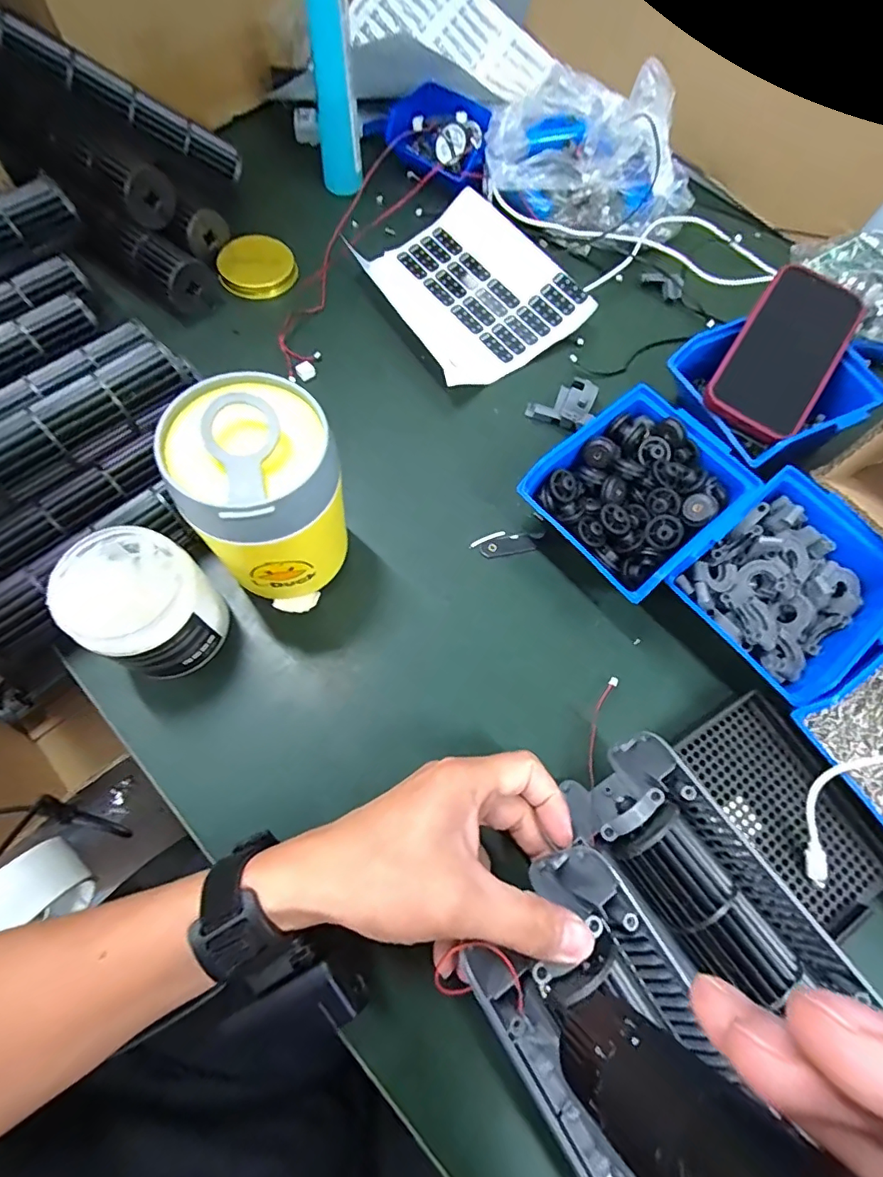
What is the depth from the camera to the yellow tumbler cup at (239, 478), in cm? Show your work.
Edges: (277, 375), (277, 609)
Real size parallel to the image plane: about 14.6 cm
Size in pixels = 609 - 375 = 234 px
Focal length: about 520 px
Distance = focal length * real size / size in pixels = 520 * 14.6 / 234 = 32.4 cm
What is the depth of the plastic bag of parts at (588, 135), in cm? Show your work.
Edges: (484, 174), (686, 174)
Real size parallel to the image plane: about 19.1 cm
Size in pixels = 686 - 484 = 202 px
Distance = focal length * real size / size in pixels = 520 * 19.1 / 202 = 49.2 cm
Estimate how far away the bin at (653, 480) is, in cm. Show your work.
Edges: (700, 424), (577, 549)
Real size parallel to the image plane: about 13.1 cm
Size in pixels = sqrt((700 - 577)^2 + (549 - 424)^2) = 175 px
Distance = focal length * real size / size in pixels = 520 * 13.1 / 175 = 38.9 cm
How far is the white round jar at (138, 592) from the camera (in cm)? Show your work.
Edges: (46, 606), (228, 606)
Real size parallel to the image plane: about 11.4 cm
Size in pixels = 228 - 46 = 182 px
Distance = focal length * real size / size in pixels = 520 * 11.4 / 182 = 32.6 cm
